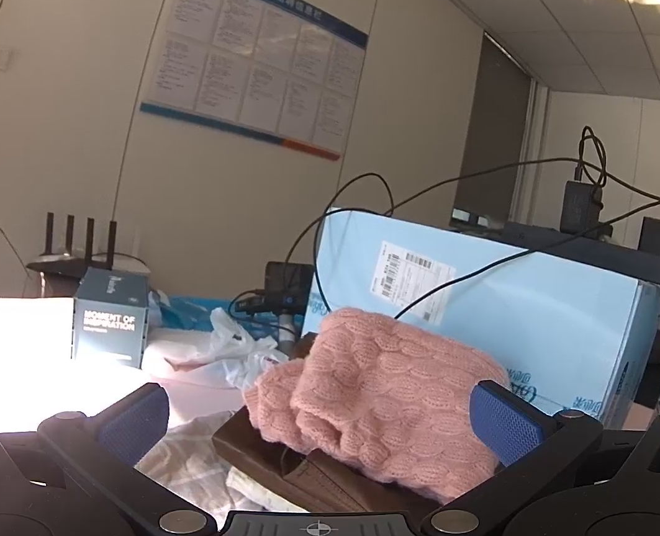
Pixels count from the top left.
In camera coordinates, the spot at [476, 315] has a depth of four hundred ninety-eight millimetres.
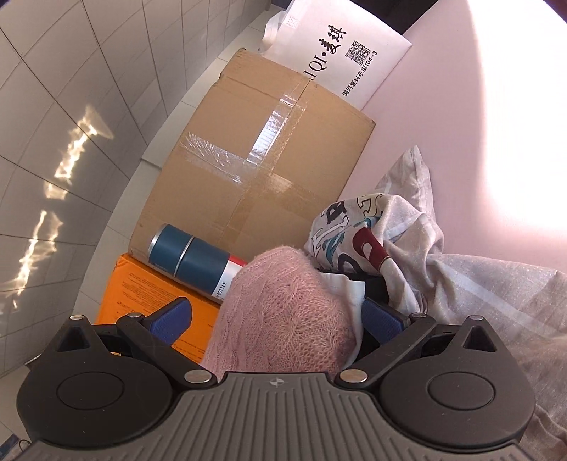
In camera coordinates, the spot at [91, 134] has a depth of two thousand one hundred forty-two millimetres.
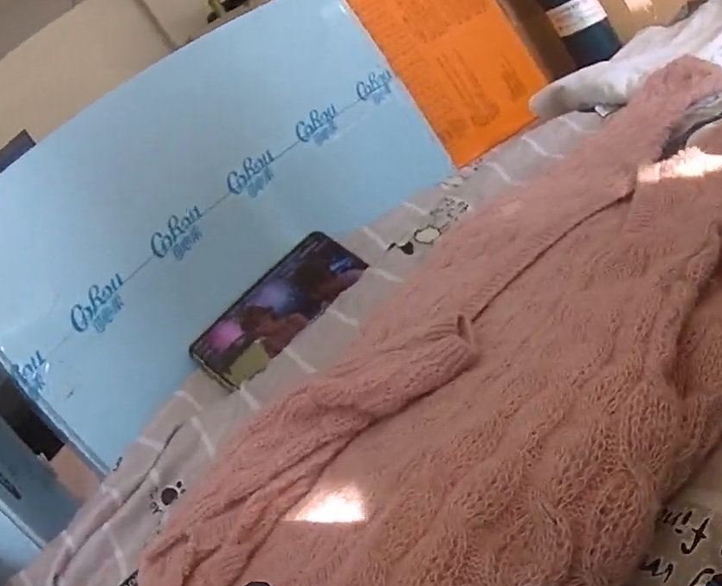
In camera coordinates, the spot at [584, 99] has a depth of five hundred eighty-one millimetres.
